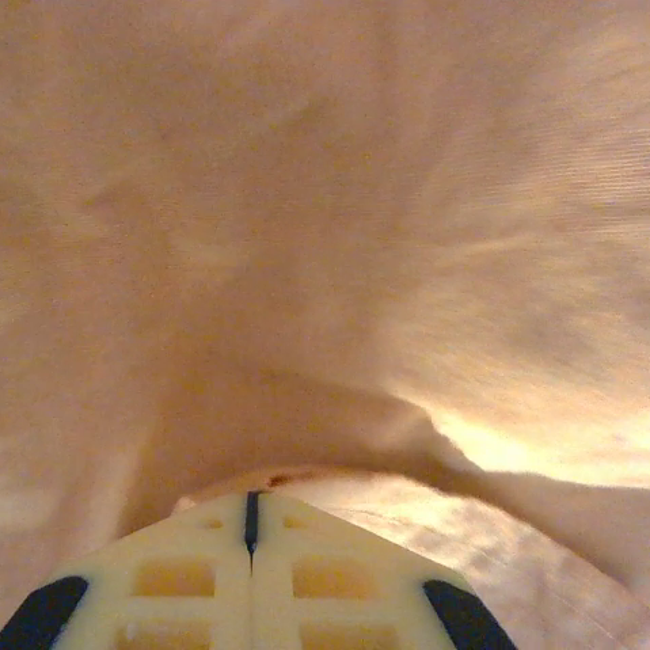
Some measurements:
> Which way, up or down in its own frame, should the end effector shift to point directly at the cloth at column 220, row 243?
Up.
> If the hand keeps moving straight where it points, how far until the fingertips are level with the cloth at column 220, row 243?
23 millimeters.
